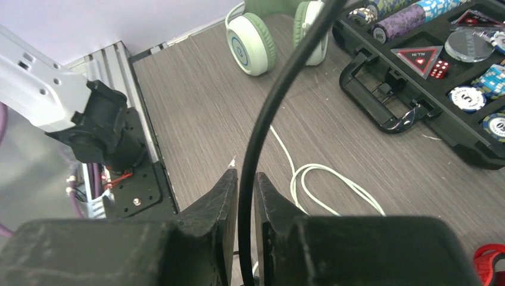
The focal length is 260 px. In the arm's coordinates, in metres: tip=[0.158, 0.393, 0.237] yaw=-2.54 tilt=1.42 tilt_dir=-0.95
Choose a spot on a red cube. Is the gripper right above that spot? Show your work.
Red cube: pixel (440, 68)
Where the gripper would land: (272, 245)
Error right in the image ≈ 0.253 m
Error up in the image ≈ 0.216 m
Image right, in the arm's axes = (cos(yaw), sin(yaw)) = (cos(-2.54), sin(-2.54)) = (-0.824, -0.566)
Image up, in the arm's axes = (-sin(yaw), cos(yaw)) = (0.566, -0.824)
Move = error right · image right + error up · image up = 0.253 · (-0.824, -0.566) + 0.216 · (0.566, -0.824) = (-0.086, -0.321) m
Target = tip + move = (0.158, 0.393) + (-0.086, -0.321) = (0.072, 0.072) m
Length of the move = √((-0.086)² + (-0.321)²) = 0.332 m
Lined up (within 0.02 m)? 0.332 ≥ 0.02, so no
